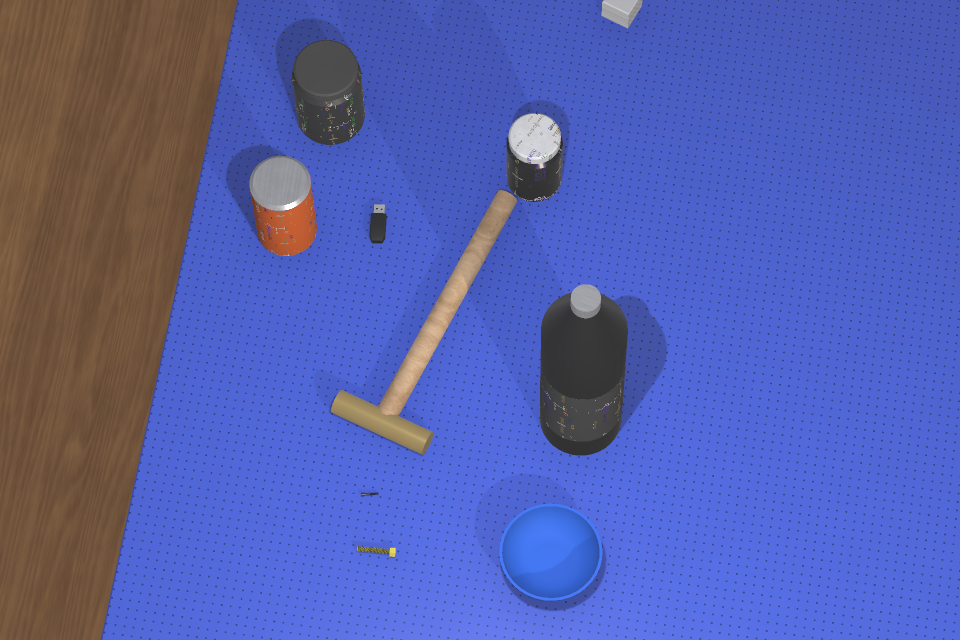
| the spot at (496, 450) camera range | 3.52 m |
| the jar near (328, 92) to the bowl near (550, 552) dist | 0.56 m |
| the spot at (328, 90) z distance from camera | 3.56 m |
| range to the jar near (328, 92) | 3.56 m |
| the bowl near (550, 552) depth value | 3.46 m |
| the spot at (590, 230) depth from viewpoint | 3.62 m |
